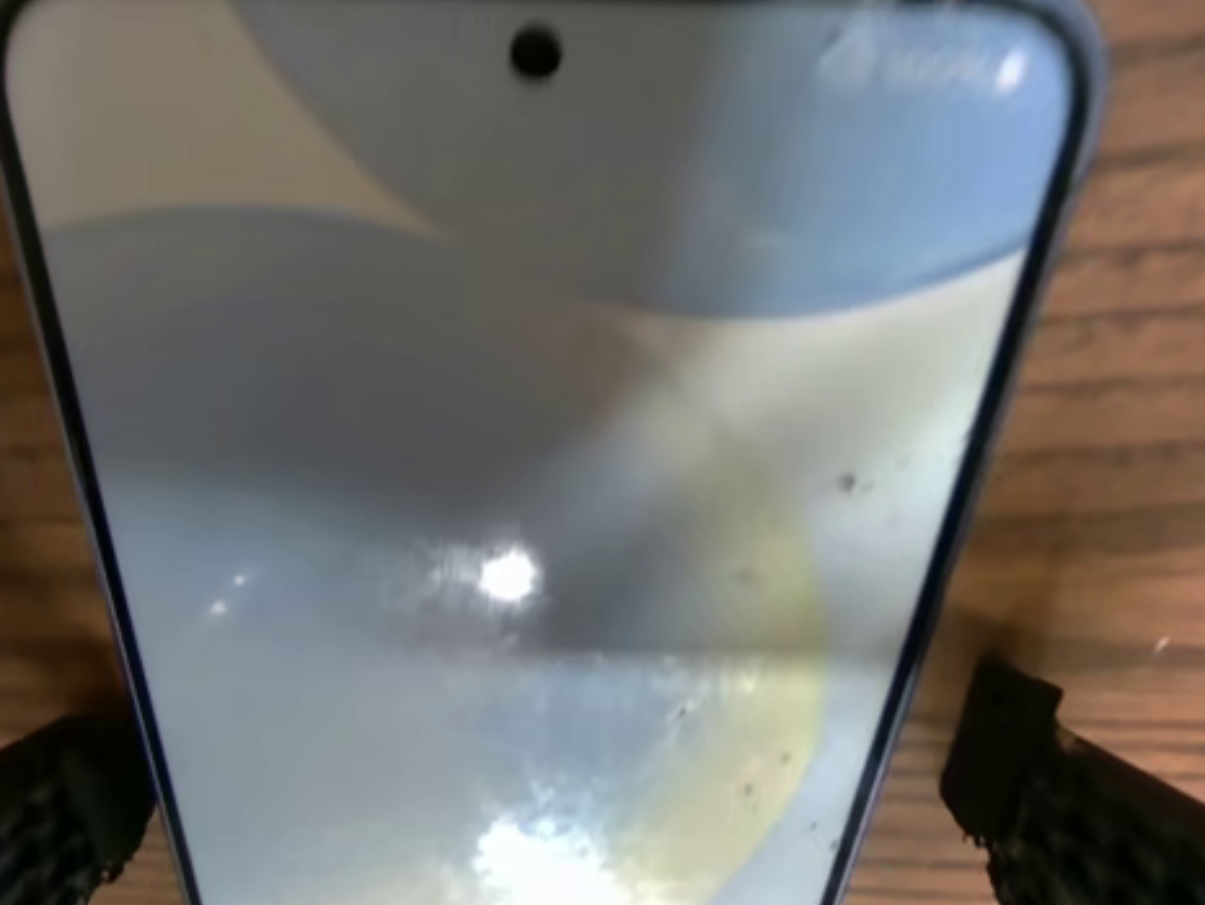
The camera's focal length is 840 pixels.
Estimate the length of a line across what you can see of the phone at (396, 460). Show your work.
Physical size ≈ 7.6 cm
Edges: (76, 460), (981, 460)
Apparent size = 981 − 76 = 905 px
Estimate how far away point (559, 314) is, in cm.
6.4
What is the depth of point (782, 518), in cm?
7.2
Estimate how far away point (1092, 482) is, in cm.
7.9
